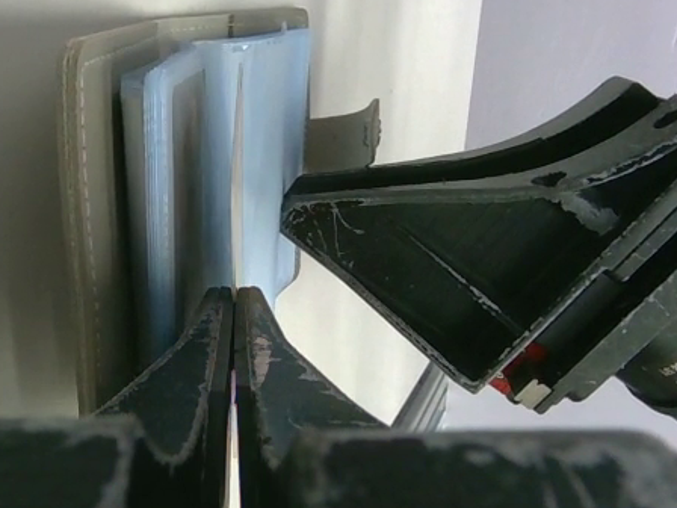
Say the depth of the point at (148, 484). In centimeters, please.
3.8 cm
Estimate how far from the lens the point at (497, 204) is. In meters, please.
0.199 m
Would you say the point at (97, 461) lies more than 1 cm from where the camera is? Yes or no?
Yes
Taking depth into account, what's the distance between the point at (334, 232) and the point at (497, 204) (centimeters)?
4.9 cm
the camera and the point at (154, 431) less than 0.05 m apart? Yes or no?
No
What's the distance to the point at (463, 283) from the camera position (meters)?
0.204 m
